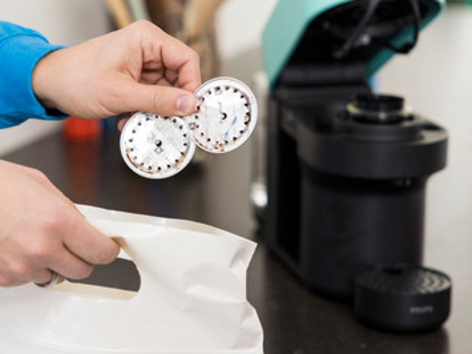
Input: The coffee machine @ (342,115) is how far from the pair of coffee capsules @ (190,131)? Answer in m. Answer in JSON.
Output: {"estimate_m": 0.30}
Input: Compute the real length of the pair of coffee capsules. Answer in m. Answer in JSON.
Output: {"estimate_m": 0.11}
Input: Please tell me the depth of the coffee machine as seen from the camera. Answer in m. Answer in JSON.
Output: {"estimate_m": 1.42}
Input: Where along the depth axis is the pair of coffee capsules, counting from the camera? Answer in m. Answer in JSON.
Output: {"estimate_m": 1.16}
